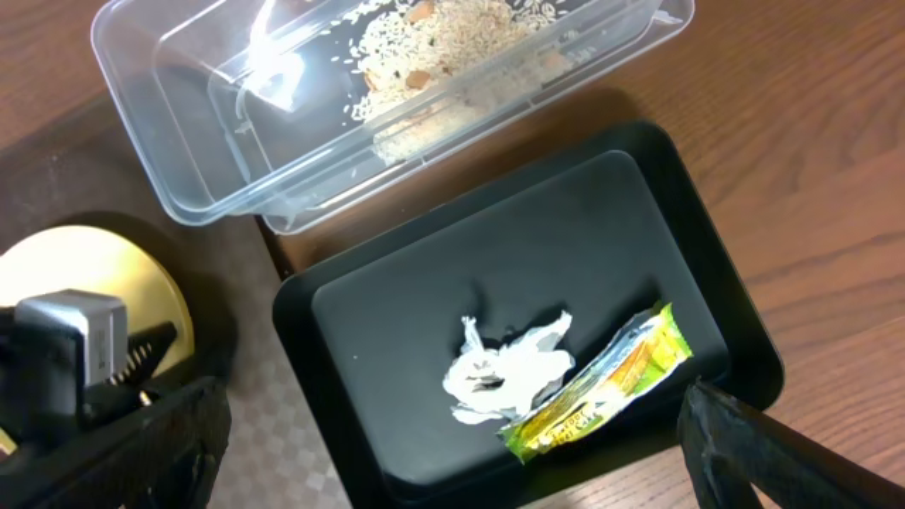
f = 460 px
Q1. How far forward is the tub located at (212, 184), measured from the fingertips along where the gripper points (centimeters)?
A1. 18.6 centimeters forward.

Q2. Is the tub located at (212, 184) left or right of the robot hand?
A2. Hmm, left.

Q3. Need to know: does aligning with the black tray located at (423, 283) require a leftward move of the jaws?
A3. Yep

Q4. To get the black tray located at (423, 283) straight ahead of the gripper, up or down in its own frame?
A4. In gripper coordinates, the vertical direction toward the black tray located at (423, 283) is down.

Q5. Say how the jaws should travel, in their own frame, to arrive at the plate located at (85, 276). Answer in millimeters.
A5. The fingertips will meet the plate located at (85, 276) after a gripper-frame move of 285 millimeters left, 93 millimeters down and 241 millimeters forward.

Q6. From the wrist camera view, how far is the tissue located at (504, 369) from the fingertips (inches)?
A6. The fingertips are 8.2 inches from the tissue located at (504, 369).

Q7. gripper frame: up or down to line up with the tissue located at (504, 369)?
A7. In gripper coordinates, pointing straight at the tissue located at (504, 369) requires the gripper to move down.

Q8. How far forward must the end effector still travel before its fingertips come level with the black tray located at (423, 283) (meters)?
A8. Looks like 0.211 meters.

